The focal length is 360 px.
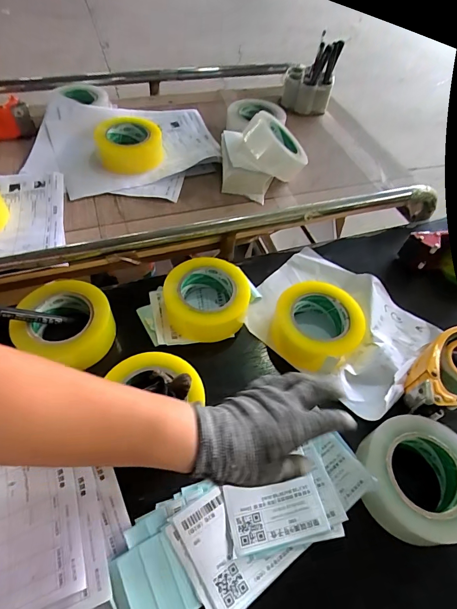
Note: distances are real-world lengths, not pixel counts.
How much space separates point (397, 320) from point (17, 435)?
49.9 centimetres

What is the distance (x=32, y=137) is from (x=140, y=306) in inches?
16.10

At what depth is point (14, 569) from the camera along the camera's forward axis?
0.334 metres

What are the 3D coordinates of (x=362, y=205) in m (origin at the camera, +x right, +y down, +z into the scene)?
(0.223, -0.165, 0.595)

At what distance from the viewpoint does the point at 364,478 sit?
376mm

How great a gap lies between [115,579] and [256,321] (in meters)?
0.344

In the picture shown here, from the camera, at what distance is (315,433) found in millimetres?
320

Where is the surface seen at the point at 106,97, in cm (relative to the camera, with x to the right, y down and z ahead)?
(-24.5, -41.7, 71.5)

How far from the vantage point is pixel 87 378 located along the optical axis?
0.292m

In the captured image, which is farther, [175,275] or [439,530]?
[175,275]

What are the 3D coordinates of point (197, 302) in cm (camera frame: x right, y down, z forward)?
(-4.8, -0.3, 55.2)

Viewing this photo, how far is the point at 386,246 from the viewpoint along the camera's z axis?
630 millimetres

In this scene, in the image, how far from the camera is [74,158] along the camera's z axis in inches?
25.59

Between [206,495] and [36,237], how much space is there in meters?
0.441

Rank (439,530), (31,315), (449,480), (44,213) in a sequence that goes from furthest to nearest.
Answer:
1. (44,213)
2. (31,315)
3. (449,480)
4. (439,530)

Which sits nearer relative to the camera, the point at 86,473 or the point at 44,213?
the point at 86,473

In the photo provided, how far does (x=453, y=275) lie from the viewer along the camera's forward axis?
583 mm

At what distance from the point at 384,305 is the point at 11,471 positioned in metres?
0.528

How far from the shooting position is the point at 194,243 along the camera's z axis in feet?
1.930

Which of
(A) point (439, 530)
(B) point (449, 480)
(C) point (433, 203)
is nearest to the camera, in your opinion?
(A) point (439, 530)

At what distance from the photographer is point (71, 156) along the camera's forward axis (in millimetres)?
648

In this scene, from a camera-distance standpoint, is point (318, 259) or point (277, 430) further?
point (318, 259)

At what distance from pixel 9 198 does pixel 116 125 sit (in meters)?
0.226
